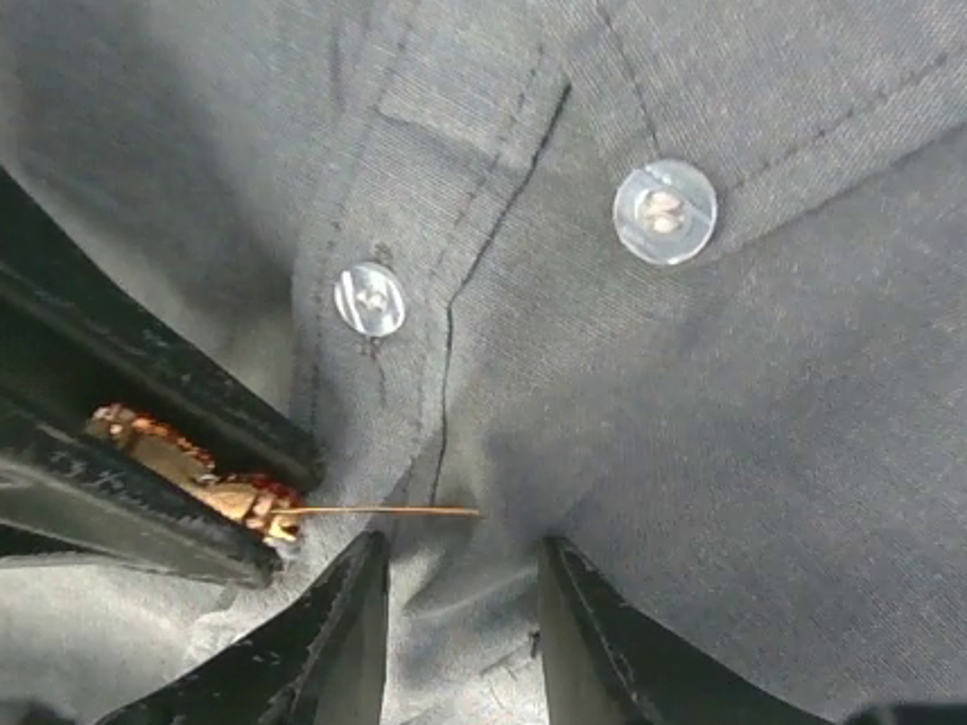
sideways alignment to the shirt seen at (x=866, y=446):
5.3 centimetres right
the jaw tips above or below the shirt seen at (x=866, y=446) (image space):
below
